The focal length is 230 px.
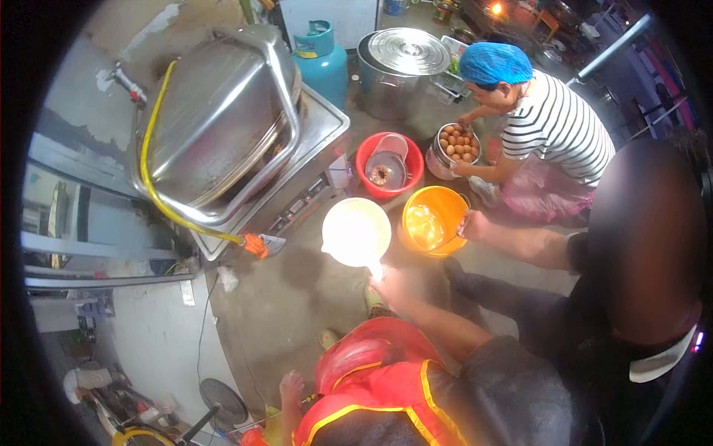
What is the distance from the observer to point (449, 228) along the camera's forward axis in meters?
1.142

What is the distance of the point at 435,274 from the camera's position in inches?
49.48

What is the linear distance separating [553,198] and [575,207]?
11.0 cm

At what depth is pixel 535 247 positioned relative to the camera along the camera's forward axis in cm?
50.8

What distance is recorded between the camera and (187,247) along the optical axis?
1.112 meters

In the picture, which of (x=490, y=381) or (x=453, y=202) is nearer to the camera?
(x=490, y=381)

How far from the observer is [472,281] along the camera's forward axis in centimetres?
111.8

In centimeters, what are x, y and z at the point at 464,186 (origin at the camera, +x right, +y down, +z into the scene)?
(62.4, -26.1, 141.1)

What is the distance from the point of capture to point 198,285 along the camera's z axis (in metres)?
1.149

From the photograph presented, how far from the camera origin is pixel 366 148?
3.552ft

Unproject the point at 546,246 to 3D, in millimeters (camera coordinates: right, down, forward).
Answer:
(469, 55, 475)

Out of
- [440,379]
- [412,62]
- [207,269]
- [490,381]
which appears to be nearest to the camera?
[490,381]

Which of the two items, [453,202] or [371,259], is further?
[453,202]

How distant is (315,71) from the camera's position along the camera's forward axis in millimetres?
936

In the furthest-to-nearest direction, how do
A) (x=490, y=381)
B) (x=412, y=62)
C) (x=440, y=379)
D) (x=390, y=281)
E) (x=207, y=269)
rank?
(x=207, y=269) > (x=412, y=62) > (x=390, y=281) > (x=440, y=379) > (x=490, y=381)

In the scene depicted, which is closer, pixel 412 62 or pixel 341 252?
pixel 341 252

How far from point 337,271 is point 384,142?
0.725 metres

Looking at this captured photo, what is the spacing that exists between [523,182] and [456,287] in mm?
703

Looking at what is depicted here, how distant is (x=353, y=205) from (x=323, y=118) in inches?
13.12

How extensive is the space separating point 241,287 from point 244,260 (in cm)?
18.1

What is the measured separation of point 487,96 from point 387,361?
0.722 m

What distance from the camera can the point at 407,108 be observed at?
4.508 ft

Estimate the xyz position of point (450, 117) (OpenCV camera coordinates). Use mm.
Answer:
(570, -776, 1436)
